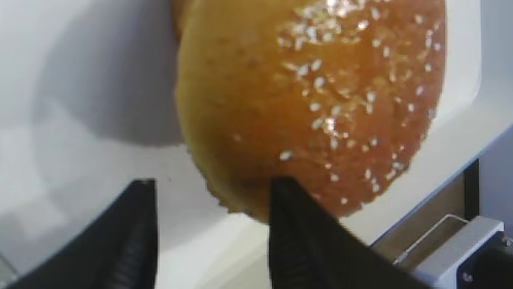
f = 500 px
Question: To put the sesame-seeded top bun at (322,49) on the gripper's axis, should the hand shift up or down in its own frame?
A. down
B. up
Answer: B.

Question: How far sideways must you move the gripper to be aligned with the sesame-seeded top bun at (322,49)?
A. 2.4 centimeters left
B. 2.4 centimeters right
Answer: B.

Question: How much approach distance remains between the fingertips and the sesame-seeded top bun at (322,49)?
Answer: 0.7 centimeters.

